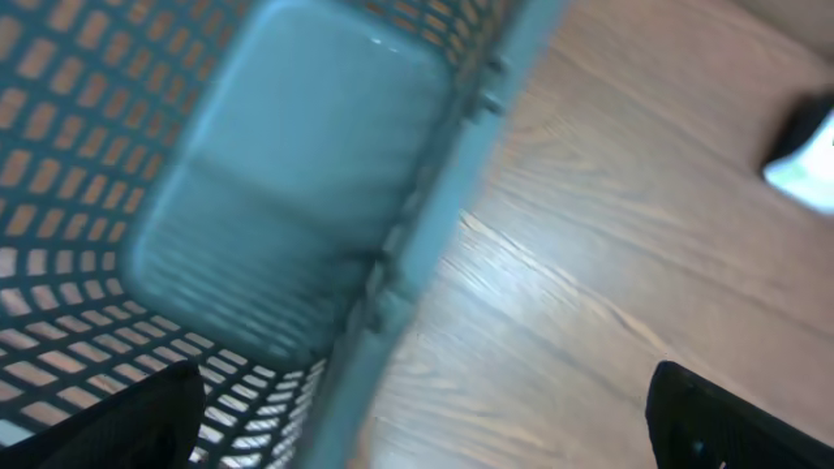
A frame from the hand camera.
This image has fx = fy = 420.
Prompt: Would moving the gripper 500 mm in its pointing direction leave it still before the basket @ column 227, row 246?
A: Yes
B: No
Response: B

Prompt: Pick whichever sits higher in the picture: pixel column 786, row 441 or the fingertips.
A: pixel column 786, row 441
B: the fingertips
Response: B

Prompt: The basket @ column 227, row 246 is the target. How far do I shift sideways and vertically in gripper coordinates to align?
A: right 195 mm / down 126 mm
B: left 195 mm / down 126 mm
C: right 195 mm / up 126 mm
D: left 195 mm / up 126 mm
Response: B

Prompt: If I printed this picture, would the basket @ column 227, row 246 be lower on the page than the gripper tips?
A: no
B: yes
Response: A

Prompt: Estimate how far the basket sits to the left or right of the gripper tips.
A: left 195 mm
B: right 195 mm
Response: A

